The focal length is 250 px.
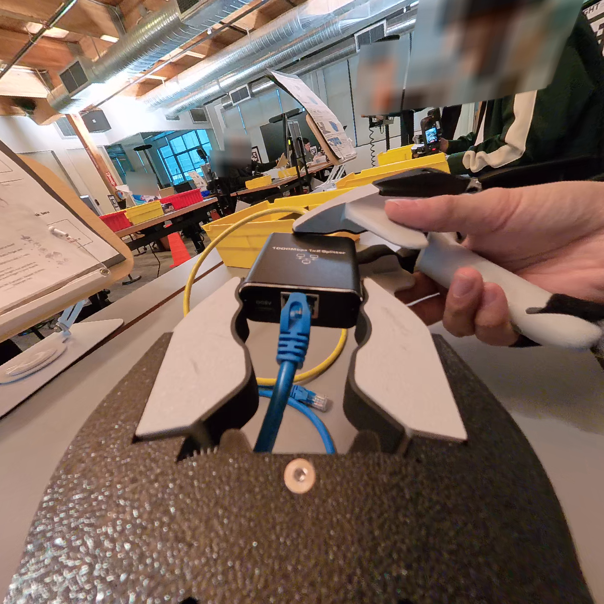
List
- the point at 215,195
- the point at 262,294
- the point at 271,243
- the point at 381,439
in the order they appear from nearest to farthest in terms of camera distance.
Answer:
the point at 381,439
the point at 262,294
the point at 271,243
the point at 215,195

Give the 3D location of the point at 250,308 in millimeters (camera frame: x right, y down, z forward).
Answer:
(-24, 3, 117)

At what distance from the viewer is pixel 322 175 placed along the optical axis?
4767 mm

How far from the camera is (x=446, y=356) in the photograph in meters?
0.081

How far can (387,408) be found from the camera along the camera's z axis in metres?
0.065

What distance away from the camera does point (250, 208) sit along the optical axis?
640mm

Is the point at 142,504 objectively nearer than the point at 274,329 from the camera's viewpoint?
Yes

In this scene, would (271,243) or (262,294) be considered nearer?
(262,294)

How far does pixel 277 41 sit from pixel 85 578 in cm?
683.2

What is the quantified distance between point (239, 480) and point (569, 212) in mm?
182

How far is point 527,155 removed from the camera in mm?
703

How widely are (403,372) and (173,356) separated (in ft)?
0.232

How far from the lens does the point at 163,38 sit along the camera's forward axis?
3320mm

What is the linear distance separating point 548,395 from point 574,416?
0.017 m

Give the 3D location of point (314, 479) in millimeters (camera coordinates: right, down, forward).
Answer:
(2, 35, 49)

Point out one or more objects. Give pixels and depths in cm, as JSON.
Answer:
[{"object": "black switch", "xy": [307, 277], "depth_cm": 11.5}]

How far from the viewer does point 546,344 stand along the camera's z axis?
126 millimetres

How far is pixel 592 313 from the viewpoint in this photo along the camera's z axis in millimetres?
116
